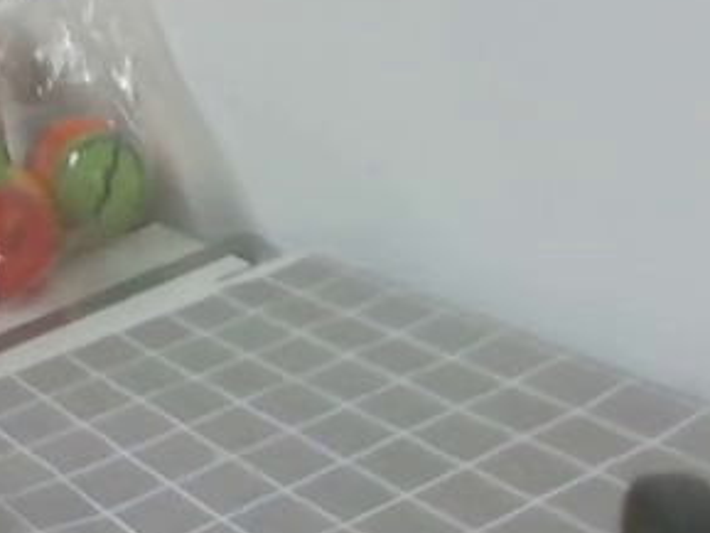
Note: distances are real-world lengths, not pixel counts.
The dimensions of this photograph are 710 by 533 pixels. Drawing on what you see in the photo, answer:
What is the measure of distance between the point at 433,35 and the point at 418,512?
297 mm

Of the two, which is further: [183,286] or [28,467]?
[183,286]

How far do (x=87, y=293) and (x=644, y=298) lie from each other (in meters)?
0.418

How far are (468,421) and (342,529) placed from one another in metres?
0.121

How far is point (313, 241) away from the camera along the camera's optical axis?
103.4cm

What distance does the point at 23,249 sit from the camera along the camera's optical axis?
105.1 cm

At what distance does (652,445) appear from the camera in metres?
0.754

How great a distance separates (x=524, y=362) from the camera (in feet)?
2.809

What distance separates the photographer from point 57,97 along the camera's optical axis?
123.3cm

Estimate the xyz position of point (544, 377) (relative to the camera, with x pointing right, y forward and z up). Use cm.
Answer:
(10.3, 83.7, -6.1)

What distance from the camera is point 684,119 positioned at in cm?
75.3

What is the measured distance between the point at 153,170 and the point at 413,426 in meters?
0.444

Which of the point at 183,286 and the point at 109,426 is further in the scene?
the point at 183,286

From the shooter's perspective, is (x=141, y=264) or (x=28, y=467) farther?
(x=141, y=264)

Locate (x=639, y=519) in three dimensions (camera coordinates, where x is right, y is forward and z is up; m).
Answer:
(0.021, 0.115, -0.019)

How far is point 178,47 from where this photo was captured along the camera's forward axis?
109.5 centimetres

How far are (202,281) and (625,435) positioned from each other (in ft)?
1.230

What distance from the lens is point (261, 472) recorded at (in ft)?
2.513

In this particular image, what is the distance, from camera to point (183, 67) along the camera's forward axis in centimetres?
109.7

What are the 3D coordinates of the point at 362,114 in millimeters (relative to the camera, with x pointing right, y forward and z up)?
(4, 949, 96)

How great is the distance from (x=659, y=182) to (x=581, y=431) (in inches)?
5.17
